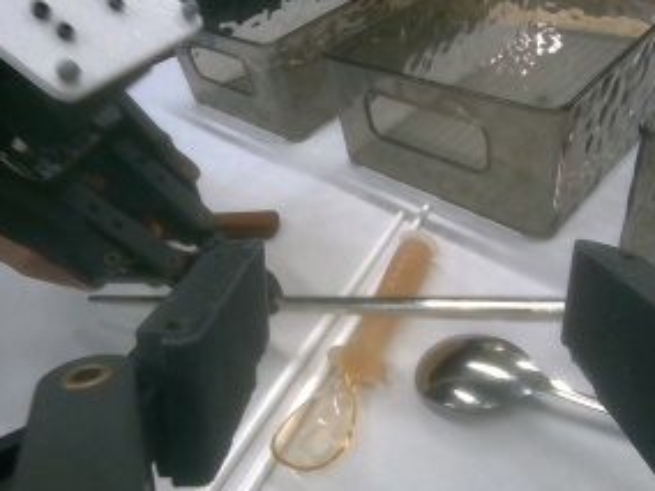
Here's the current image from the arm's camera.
- Depth difference? the spot at (358,65) vs. the spot at (566,130).
- Around 2.5 in deeper.
- What's the depth to the spot at (649,180)?
- The spot at (649,180) sits about 7.4 in away.
- What is the depth value of the spot at (91,404)?
- It's about 2.5 in away.
- How far from the camera would you say the spot at (234,118) is?
- It's roughly 16.8 in from the lens.
- the depth at the spot at (164,51)?
- The camera is 6.2 in from the spot at (164,51).
- How far into the scene is the spot at (95,402), counting from the camera?
- Looks like 2.5 in.
- How distant is the spot at (164,51) from the spot at (91,404)?
- The distance is about 4.9 in.
